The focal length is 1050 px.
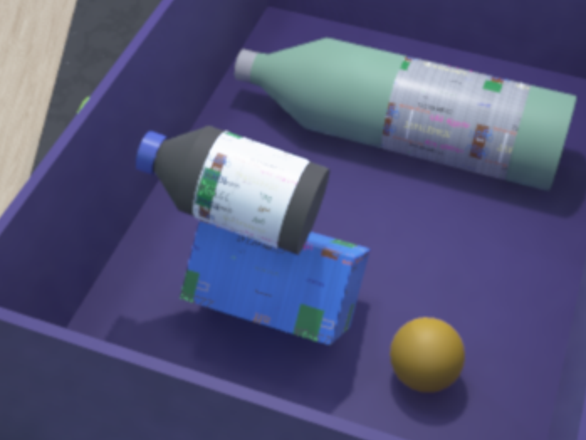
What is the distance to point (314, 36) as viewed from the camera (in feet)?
3.696

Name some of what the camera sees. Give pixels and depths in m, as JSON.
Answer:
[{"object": "ball", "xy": [427, 355], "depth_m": 0.783}, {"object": "bottle", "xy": [237, 183], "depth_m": 0.733}, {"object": "box", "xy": [277, 281], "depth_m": 0.786}]

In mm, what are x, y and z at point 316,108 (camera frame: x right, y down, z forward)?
(21, -103, 967)

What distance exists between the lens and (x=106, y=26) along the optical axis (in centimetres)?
113.1

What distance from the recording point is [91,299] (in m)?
0.869

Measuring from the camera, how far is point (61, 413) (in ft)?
2.308

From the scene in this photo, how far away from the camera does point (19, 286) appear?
742 millimetres

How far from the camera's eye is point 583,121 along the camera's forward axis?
1.046 m

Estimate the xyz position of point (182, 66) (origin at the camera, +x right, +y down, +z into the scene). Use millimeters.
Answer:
(-100, -139, 946)

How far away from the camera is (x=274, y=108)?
104.4 centimetres

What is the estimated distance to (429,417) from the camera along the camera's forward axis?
0.806 m

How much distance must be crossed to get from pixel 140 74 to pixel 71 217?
0.137 metres
